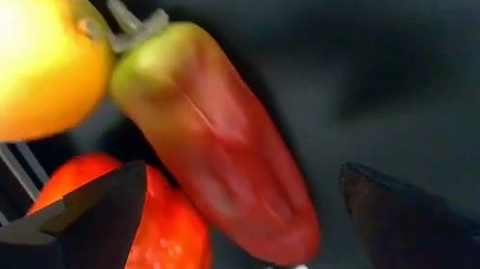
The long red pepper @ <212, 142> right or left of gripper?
left
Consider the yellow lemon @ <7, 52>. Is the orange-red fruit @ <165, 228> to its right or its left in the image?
right
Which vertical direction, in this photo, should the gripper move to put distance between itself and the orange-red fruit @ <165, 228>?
up
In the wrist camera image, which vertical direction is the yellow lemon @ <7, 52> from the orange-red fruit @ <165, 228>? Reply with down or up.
up
